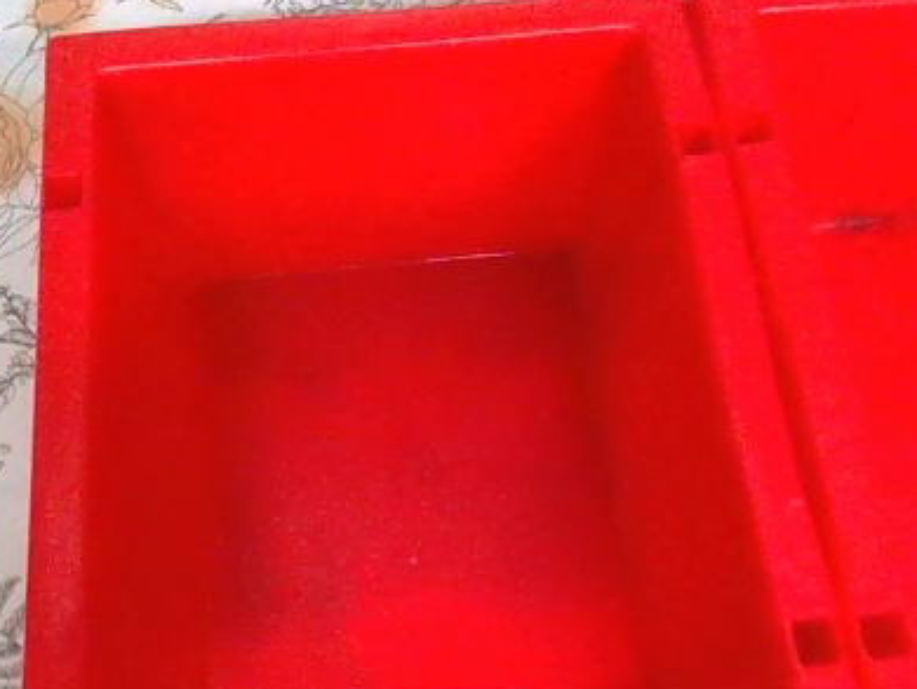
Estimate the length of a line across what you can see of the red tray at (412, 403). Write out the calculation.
Physical size: about 11.8 cm
Opposite edges: (42, 397), (780, 408)
Size in pixels = sqrt((780 - 42)^2 + (408 - 397)^2) = 738 px
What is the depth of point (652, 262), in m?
0.17
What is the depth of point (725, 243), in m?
0.15
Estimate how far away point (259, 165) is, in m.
0.19
